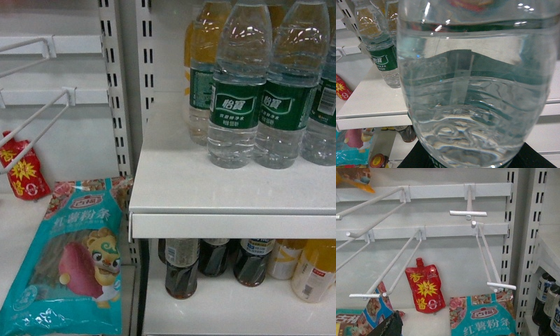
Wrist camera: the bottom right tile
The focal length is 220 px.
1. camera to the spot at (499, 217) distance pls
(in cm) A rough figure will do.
approx. 58 cm
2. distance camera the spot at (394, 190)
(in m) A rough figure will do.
approx. 0.50 m
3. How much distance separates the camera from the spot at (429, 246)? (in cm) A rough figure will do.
approx. 61 cm
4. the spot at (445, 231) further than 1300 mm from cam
no
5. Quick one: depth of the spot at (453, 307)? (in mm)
approx. 660 mm
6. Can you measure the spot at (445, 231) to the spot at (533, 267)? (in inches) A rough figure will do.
approx. 11 in
